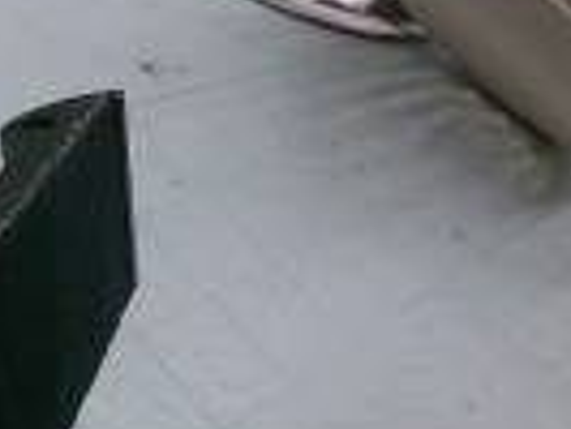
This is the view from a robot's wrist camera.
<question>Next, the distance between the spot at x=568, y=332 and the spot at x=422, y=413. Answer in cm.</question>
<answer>5.9 cm or so.</answer>
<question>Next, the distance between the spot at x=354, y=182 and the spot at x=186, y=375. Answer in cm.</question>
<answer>8.4 cm or so.</answer>
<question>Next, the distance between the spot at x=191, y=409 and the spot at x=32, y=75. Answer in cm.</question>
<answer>9.3 cm or so.</answer>
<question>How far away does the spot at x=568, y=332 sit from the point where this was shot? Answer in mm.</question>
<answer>The camera is 227 mm from the spot at x=568, y=332.</answer>
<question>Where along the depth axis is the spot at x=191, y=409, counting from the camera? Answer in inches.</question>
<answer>6.5 in from the camera.</answer>
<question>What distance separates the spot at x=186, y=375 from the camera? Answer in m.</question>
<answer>0.171 m.</answer>
